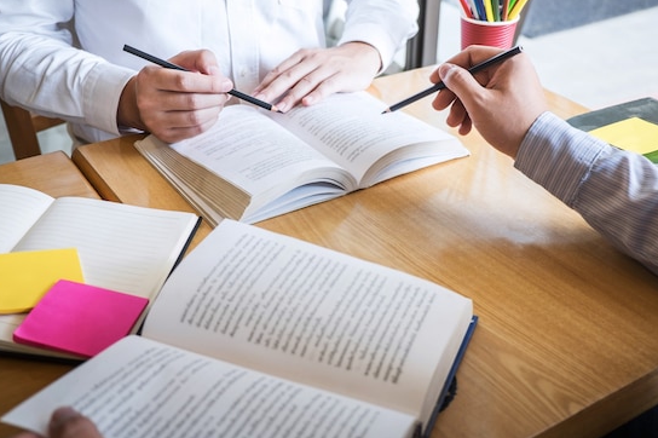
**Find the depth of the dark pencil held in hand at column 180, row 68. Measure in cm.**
96.3 cm

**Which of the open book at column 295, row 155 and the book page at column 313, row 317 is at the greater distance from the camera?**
The open book

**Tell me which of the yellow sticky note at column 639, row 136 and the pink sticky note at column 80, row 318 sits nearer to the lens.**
The pink sticky note

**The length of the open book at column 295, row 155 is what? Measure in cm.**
24.1 cm

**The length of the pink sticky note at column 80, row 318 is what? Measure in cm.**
8.9 cm

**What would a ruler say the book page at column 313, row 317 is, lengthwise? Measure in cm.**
19.6 cm

